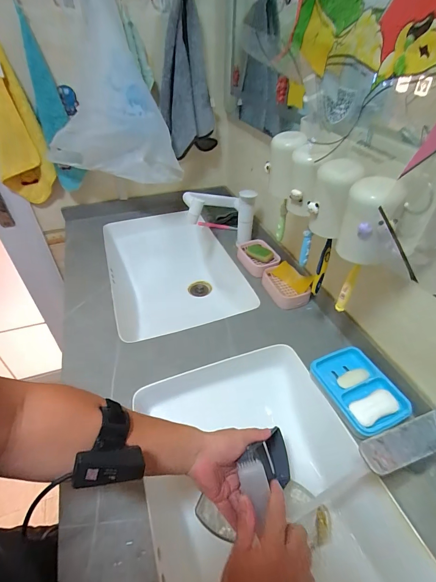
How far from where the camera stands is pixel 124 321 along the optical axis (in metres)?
0.877

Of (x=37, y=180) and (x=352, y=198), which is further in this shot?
(x=37, y=180)

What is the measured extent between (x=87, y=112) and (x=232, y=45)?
458 millimetres

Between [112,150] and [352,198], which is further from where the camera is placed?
[112,150]

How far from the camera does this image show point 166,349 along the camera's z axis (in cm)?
64.3

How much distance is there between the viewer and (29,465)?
0.307m

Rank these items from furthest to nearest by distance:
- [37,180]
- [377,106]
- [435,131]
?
[37,180], [377,106], [435,131]

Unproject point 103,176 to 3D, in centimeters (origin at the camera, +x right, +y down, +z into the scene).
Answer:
(-34.8, -34.9, 90.4)

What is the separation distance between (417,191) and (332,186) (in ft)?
0.327

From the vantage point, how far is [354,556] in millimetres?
508

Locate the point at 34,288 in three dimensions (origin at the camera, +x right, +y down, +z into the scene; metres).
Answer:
(-0.725, -0.008, 1.172)

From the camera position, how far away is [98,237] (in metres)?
0.997

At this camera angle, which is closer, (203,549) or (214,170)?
(203,549)

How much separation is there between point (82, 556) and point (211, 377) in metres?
0.329

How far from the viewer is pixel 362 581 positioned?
48.3cm

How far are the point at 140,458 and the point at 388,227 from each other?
15.39 inches

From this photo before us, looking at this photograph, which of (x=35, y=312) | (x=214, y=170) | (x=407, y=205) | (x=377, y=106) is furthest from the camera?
(x=35, y=312)

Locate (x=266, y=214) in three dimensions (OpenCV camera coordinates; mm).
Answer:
(156, -248, 958)

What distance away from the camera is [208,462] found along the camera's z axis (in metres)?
0.418

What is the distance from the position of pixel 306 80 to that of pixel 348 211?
0.804 ft

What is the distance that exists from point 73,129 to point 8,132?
7.41 inches

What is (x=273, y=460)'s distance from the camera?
1.638 ft

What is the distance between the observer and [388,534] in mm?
504
